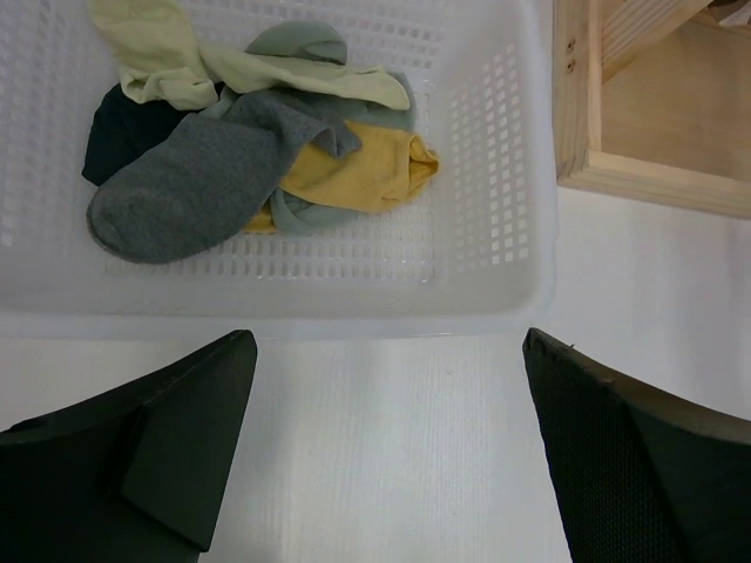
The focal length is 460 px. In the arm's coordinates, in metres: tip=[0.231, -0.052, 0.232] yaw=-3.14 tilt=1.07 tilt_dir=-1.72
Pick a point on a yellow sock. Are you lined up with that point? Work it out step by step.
Yellow sock: at (358, 170)
Going straight down, the gripper lands at: (313, 354)
Error right in the picture ≈ 0.027 m
Error up in the picture ≈ 0.141 m
Picture right, in the arm's axes = (cos(yaw), sin(yaw)) = (cos(-3.14), sin(-3.14)) = (-1.000, -0.002)
Picture up, in the arm's axes = (-sin(yaw), cos(yaw)) = (0.002, -1.000)
Move = error right · picture right + error up · picture up = 0.027 · (-1.000, -0.002) + 0.141 · (0.002, -1.000) = (-0.027, -0.141) m
Goal = tip + move = (0.231, -0.052) + (-0.027, -0.141) = (0.204, -0.193) m
Distance to move = √((-0.027)² + (-0.141)²) = 0.144 m
Lined up (within 0.02 m)? 0.144 ≥ 0.02, so no
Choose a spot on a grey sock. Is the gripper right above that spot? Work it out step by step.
Grey sock: at (189, 188)
Going straight down, the gripper lands at: (313, 354)
Error right in the picture ≈ -0.095 m
Error up in the picture ≈ 0.117 m
Picture right, in the arm's axes = (cos(yaw), sin(yaw)) = (cos(-3.14), sin(-3.14)) = (-1.000, -0.002)
Picture up, in the arm's axes = (-sin(yaw), cos(yaw)) = (0.002, -1.000)
Move = error right · picture right + error up · picture up = -0.095 · (-1.000, -0.002) + 0.117 · (0.002, -1.000) = (0.095, -0.117) m
Goal = tip + move = (0.231, -0.052) + (0.095, -0.117) = (0.326, -0.169) m
Distance to move = √(0.095² + (-0.117)²) = 0.151 m
Lined up (within 0.02 m)? 0.151 ≥ 0.02, so no
